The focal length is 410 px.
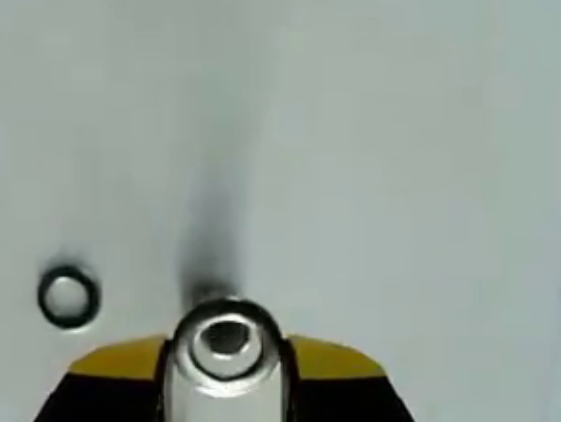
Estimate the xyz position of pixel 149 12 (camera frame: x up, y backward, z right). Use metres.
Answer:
(0.116, -0.209, -0.074)

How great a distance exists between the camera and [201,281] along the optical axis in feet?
0.673

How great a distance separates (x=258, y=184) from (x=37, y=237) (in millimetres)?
122

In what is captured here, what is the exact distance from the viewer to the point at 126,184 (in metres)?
0.199

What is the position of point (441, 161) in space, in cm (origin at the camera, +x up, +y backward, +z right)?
(2.9, -24.9, 10.6)

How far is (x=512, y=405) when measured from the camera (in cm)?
25.6

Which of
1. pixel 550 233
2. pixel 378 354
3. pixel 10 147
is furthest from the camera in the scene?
pixel 550 233

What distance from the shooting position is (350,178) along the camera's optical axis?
0.756 ft

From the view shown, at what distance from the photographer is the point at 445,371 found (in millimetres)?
240

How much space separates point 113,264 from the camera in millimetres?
194

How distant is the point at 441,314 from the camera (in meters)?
0.241

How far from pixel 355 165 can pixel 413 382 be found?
14.2cm

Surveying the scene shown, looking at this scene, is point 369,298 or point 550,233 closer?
point 369,298

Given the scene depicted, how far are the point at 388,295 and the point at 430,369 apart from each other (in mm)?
63

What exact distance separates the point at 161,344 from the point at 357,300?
148 mm

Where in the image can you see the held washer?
[224,344]

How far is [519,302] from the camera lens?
0.855 ft

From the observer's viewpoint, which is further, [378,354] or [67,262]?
[378,354]
